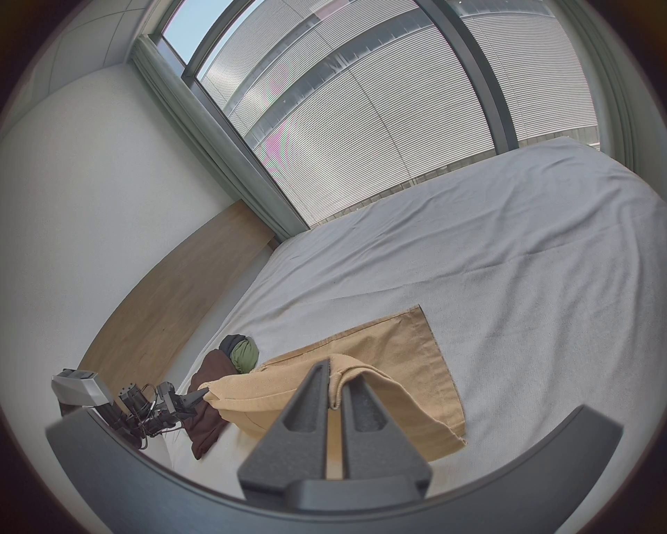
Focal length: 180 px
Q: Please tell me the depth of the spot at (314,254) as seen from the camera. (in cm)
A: Roughly 86.0 cm
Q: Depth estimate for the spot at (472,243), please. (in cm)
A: Roughly 35.8 cm
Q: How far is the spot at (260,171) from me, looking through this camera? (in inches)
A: Roughly 43.9 in
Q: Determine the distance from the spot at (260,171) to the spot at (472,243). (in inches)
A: Roughly 50.5 in
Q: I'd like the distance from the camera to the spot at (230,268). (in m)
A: Roughly 1.057 m
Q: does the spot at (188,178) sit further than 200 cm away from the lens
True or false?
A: False
